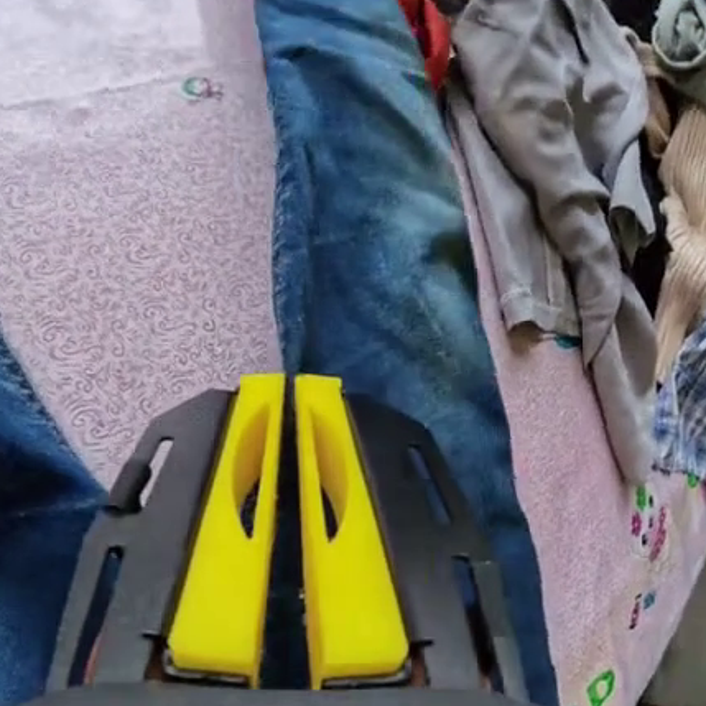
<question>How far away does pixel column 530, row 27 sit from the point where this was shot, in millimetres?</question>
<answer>I'd estimate 352 millimetres.</answer>
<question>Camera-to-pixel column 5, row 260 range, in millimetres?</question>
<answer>It's about 171 millimetres away.</answer>
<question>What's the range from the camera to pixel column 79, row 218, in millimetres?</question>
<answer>The camera is 196 millimetres from pixel column 79, row 218.</answer>
